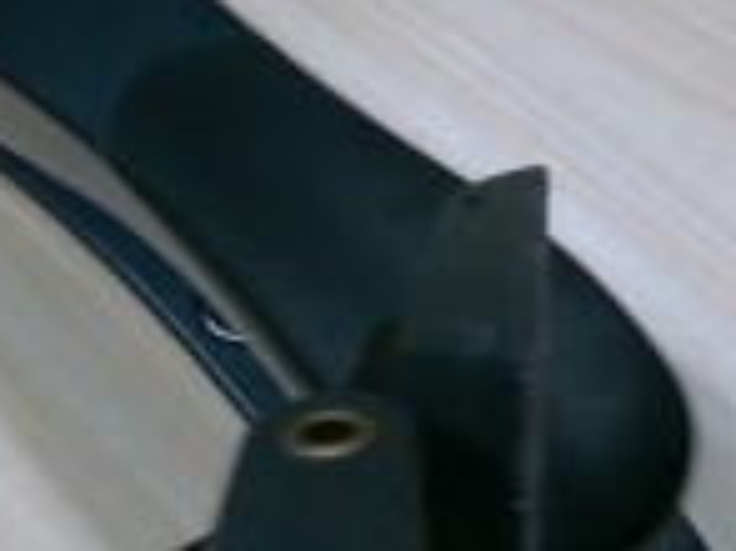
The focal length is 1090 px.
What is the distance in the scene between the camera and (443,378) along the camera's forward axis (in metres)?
0.08

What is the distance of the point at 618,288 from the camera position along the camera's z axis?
22.9 centimetres

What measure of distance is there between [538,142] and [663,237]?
1.50 inches

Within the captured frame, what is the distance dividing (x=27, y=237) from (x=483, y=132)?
0.10 m

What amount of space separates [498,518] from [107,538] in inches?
6.37

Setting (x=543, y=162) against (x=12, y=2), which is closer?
(x=12, y=2)

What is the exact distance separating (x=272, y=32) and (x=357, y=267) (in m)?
0.12

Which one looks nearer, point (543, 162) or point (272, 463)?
point (272, 463)

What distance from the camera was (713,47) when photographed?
25.4cm

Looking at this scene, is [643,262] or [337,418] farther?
[643,262]

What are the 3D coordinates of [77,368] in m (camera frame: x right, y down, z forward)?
(-0.058, 0.019, 0.244)

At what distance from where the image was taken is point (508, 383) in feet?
0.24

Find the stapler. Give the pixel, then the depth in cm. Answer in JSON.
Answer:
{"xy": [157, 97], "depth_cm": 19.8}

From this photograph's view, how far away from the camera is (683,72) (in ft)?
0.82

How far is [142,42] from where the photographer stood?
0.675 ft

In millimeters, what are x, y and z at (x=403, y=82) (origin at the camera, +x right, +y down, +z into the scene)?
(9, -47, 265)

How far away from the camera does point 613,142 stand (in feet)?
0.81

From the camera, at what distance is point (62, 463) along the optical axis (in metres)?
0.23
